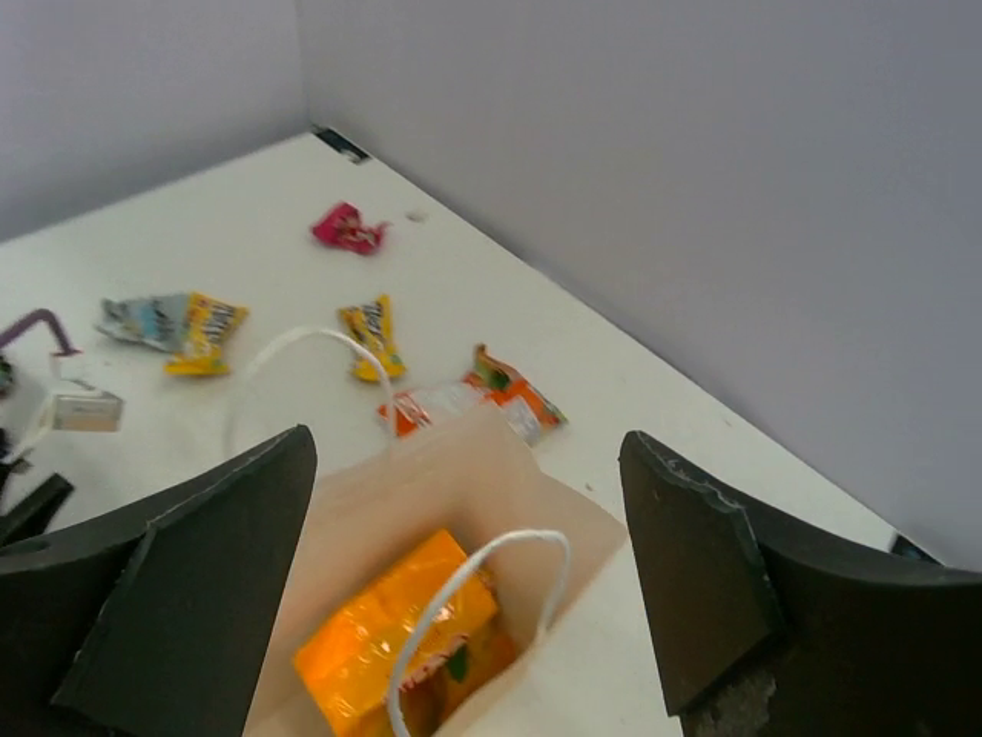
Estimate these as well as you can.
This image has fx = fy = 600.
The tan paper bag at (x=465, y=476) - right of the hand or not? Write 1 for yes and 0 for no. 0
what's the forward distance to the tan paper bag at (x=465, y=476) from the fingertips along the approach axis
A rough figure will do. 11 cm
